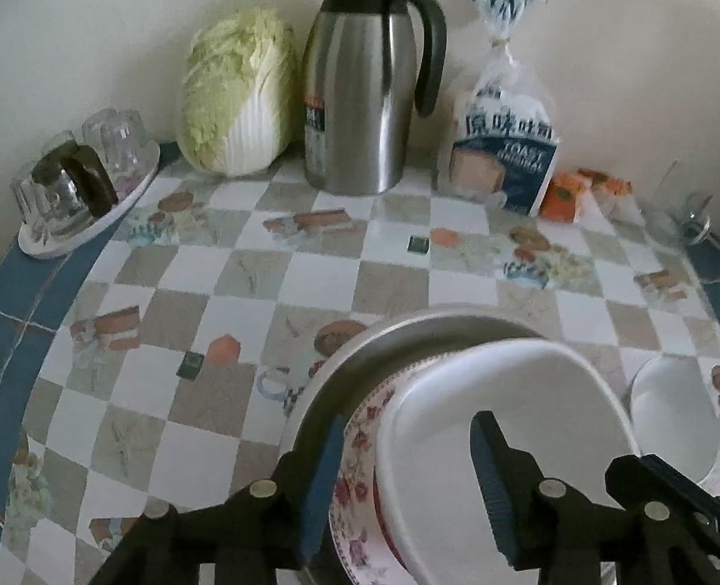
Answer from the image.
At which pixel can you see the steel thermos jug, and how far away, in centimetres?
column 364, row 74, 32.1 centimeters
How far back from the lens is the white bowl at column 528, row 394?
15.0 centimeters
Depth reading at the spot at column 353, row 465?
18.6 centimeters
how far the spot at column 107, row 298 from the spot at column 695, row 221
74.3 centimeters
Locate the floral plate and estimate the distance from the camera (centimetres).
column 355, row 470, 18.5 centimeters
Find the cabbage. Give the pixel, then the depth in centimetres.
column 234, row 93, 32.7 centimeters
